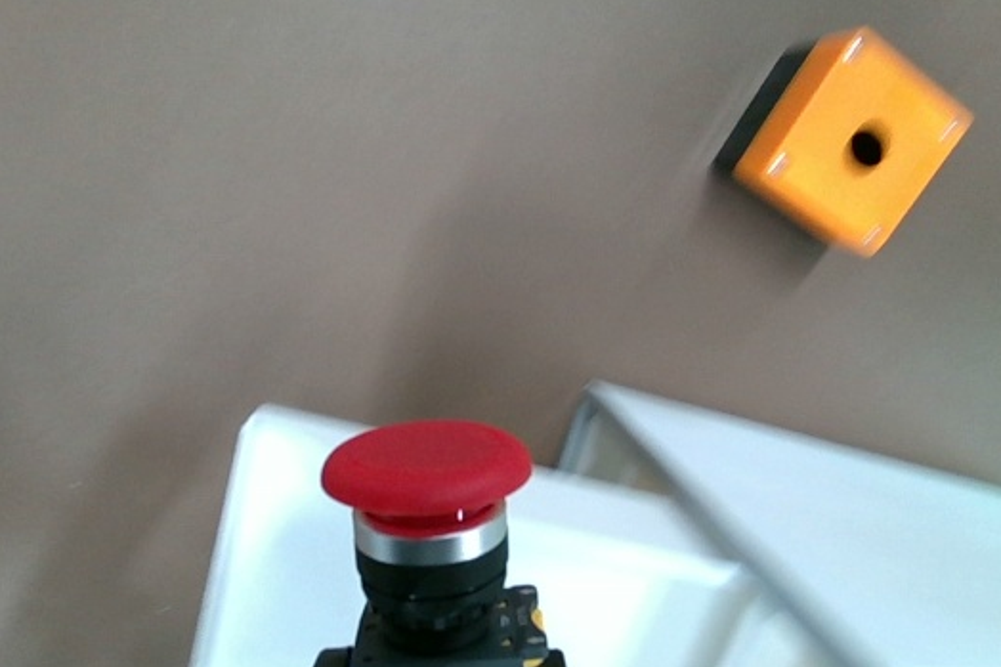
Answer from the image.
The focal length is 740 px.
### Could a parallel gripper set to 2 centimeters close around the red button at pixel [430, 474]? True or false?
False

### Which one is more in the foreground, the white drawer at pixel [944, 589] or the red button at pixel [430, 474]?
red button

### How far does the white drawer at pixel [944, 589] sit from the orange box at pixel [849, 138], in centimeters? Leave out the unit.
21.3

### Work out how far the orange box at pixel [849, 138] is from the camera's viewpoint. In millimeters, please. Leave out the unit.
351

